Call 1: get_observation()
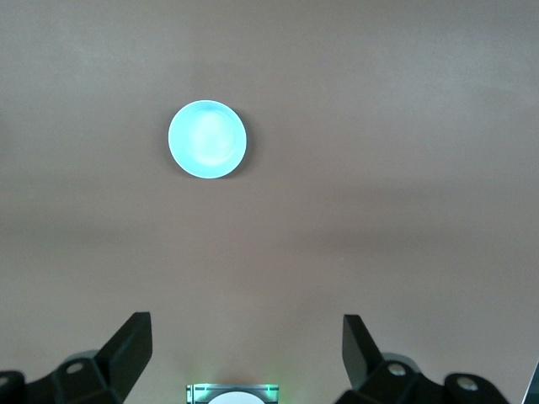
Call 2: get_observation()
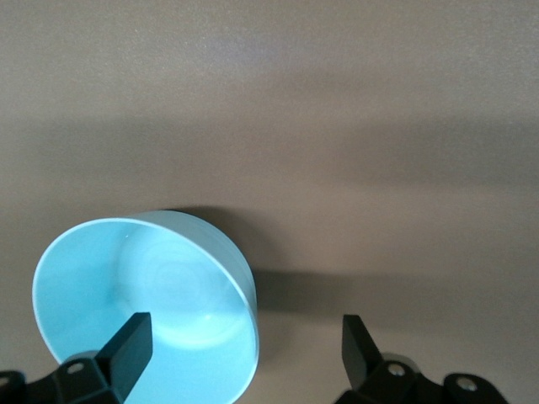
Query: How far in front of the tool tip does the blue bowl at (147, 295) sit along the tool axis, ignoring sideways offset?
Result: 4.2 cm
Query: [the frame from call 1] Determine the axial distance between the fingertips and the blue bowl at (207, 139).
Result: 39.8 cm
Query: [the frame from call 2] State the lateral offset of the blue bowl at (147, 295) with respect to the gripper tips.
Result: 6.7 cm left
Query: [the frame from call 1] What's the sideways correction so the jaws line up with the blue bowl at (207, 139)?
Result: 9.2 cm left
